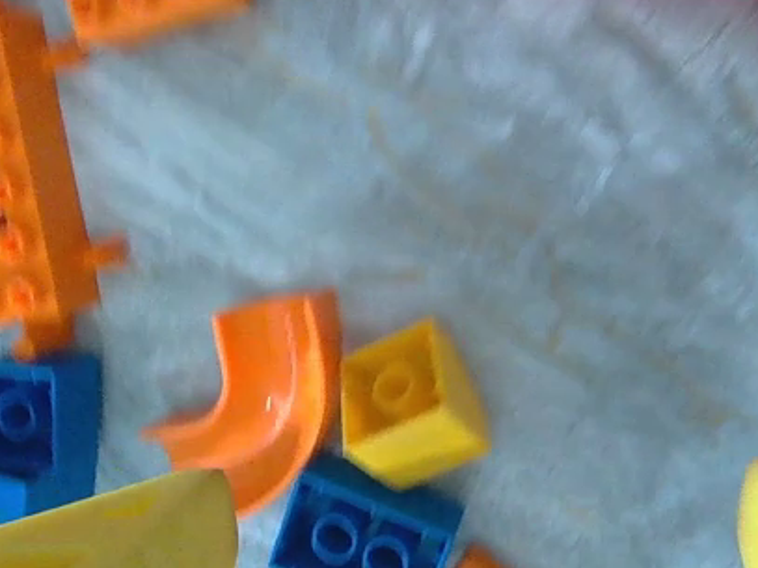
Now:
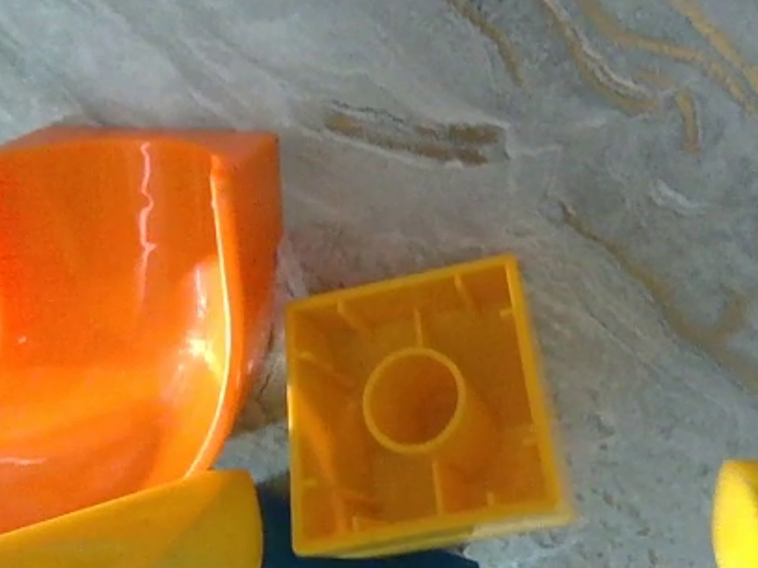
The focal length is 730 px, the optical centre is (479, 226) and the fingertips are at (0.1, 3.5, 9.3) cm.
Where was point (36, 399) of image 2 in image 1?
[241, 425]
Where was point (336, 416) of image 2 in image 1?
[363, 405]
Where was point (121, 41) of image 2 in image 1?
[267, 257]
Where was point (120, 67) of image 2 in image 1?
[267, 268]
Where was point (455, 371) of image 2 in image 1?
[407, 370]
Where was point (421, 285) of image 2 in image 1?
[393, 340]
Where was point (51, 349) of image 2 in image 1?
[248, 397]
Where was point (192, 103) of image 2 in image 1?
[297, 278]
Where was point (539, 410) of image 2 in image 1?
[447, 378]
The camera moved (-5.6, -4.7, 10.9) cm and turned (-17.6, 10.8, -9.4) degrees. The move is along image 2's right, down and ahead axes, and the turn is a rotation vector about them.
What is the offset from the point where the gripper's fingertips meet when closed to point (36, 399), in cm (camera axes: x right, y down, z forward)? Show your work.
Match in image 1: (241, 425)
Lens distortion: small
Without the rotation = (241, 425) rotated by (17.6, -10.8, 9.4) degrees = (73, 148)
Disparity in y = 148 − 399 = -251 px
Pixels from centre = 148 − 226 = -78 px
Depth = (focal length × move down − pixels from centre × move ahead) ÷ disparity = (730 × (-4.7) − (-78) × 10.9) ÷ (-251) = (-3431 − (-850.2)) ÷ (-251) = -2580.8 ÷ (-251) = 10.3 cm
Right of the camera = (x − centre x) × depth ÷ focal length = (36 − 479) × 10.3 ÷ 730 = -6.3 cm
Down from the camera = (y − centre y) × depth ÷ focal length = (399 − 226) × 10.3 ÷ 730 = 2.4 cm
Offset = (right, down, depth) − fingertips = (-6.3, 2.4, 10.3) − (0.1, 3.5, 9.3) = (-6.4, -1.1, 1.0) cm
If I closed now, would that point be between the fingertips? no
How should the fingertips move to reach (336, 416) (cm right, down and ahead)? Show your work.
Match in image 1: (363, 405)
Lens distortion: small
Without the rotation = (363, 405) rotated by (17.6, -10.8, 9.4) degrees = (210, 147)
Disparity in y = 147 − 416 = -269 px
Pixels from centre = 147 − 226 = -79 px
Depth = (focal length × move down − pixels from centre × move ahead) ÷ disparity = (730 × (-4.7) − (-79) × 10.9) ÷ (-269) = (-3431 − (-861.1)) ÷ (-269) = -2569.9 ÷ (-269) = 9.6 cm
Right of the camera = (x − centre x) × depth ÷ focal length = (336 − 479) × 9.6 ÷ 730 = -1.9 cm
Down from the camera = (y − centre y) × depth ÷ focal length = (416 − 226) × 9.6 ÷ 730 = 2.5 cm
Offset = (right, down, depth) − fingertips = (-1.9, 2.5, 9.6) − (0.1, 3.5, 9.3) = (-2.0, -1.0, 0.3) cm
If I closed now, would that point be between the fingertips? maybe
